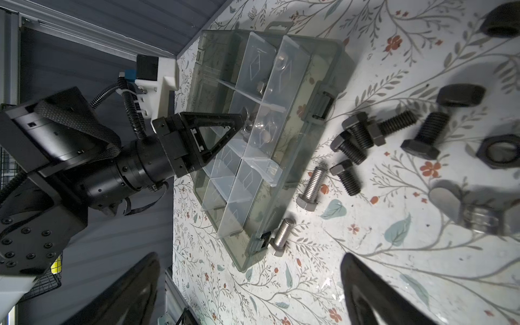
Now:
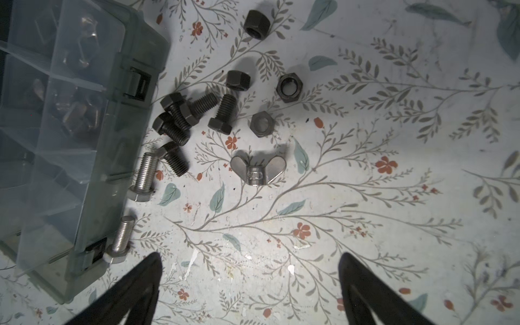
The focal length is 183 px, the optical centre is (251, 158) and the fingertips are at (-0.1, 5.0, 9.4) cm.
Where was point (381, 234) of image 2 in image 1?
out of view
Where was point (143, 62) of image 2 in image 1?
[333, 86]
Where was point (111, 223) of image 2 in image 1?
[275, 221]
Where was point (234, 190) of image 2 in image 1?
[428, 227]
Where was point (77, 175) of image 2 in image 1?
[268, 179]
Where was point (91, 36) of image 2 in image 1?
[281, 69]
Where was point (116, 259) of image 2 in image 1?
[277, 253]
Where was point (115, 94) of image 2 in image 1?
[308, 116]
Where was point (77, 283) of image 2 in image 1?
[250, 260]
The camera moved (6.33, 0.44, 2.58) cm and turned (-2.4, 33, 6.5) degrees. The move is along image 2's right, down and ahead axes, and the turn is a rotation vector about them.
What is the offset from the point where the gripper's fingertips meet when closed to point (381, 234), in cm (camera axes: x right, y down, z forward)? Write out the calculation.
Match in image 1: out of view, so can't triangulate
Depth ≈ 15.8 cm
Right of the camera ≈ 11.3 cm
Down from the camera ≈ 6.2 cm
Offset = (right, down, depth) - fingertips = (11.3, 6.2, 15.8) - (-0.1, 5.0, 9.4) = (11.4, 1.2, 6.4) cm
Between the fingers? no
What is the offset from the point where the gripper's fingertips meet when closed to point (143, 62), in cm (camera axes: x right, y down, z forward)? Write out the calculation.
Match in image 1: (333, 86)
Lens distortion: small
Without the rotation = (333, 86) rotated by (2.4, -33, -6.5) degrees = (214, 79)
Parallax in x = 214 - 143 = 71 px
Pixels from centre = 214 - 251 = -37 px
Depth = (focal length * move right - pixels from centre * move ahead) / parallax = (183 * 6.33 - (-37) * 2.58) / 71 = (1158.39 - (-95.46)) / 71 = 1253.85 / 71 = 17.7 cm
Right of the camera ≈ -10.4 cm
Down from the camera ≈ -8.7 cm
Offset = (right, down, depth) - fingertips = (-10.4, -8.7, 17.7) - (-0.1, 5.0, 9.4) = (-10.3, -13.7, 8.3) cm
Between the fingers? no
